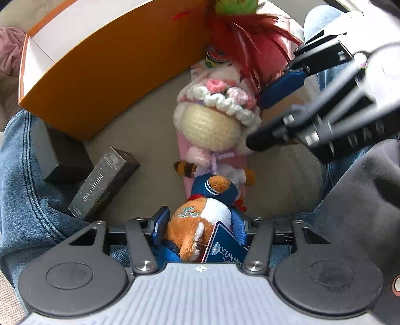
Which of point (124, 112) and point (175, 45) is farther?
point (124, 112)

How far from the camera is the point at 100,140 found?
0.223 m

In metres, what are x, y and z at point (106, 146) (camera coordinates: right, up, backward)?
(-0.126, 0.029, -0.222)

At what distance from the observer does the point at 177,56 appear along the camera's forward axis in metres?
0.193

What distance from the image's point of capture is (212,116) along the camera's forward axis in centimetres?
14.1

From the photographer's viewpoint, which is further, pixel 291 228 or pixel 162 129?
pixel 162 129

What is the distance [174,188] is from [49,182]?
15.0cm

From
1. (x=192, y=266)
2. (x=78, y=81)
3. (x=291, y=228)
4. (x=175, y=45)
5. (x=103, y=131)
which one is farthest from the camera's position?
(x=103, y=131)

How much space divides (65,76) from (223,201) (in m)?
0.177

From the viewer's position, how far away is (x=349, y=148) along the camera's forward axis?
6.8 cm

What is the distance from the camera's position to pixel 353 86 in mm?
62

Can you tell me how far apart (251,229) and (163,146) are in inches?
6.33

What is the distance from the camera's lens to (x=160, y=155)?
0.229 meters

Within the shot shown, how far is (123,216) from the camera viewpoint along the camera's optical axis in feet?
0.709

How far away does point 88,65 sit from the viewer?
12.9cm

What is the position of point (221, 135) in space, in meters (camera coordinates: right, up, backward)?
(0.015, 0.026, -0.144)

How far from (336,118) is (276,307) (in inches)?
3.15
